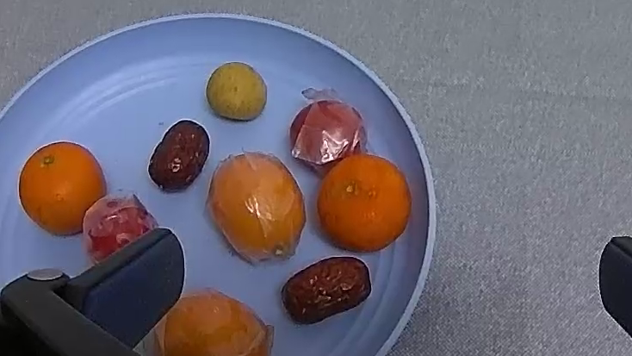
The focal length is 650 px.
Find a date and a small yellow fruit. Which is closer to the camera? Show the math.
Date: pixel (333, 285), depth ≈ 22.6 cm
Small yellow fruit: pixel (237, 95), depth ≈ 27.9 cm
Compare the depths: 22.6 < 27.9
Closer to the camera: date
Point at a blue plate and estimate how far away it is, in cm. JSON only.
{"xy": [113, 95], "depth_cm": 29.0}
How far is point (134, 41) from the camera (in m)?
0.29
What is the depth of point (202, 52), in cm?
30.1
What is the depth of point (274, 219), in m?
0.23
